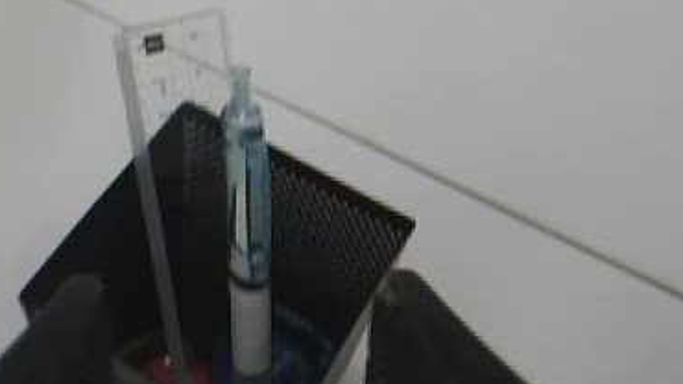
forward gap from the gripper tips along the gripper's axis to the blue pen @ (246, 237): 10.6 cm
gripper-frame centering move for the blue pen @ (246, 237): 0.4 cm to the right; 5.8 cm down
